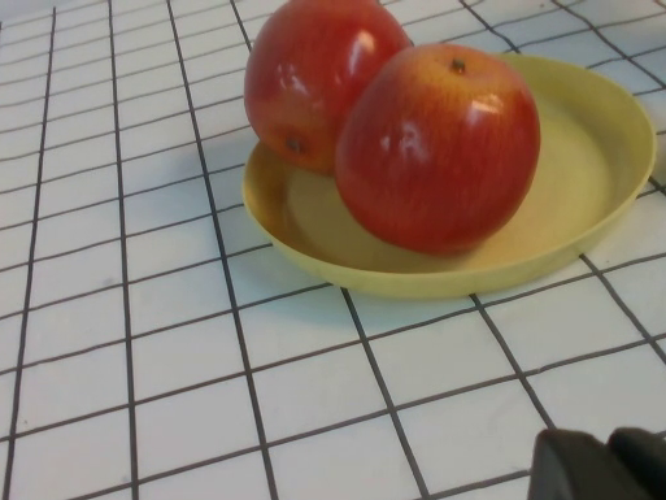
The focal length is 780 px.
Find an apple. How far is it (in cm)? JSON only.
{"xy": [436, 156], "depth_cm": 28.8}
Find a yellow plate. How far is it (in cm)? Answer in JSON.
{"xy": [599, 135], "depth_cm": 36.7}
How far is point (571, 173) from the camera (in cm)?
35.8
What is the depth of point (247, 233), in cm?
38.1
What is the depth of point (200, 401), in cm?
30.6
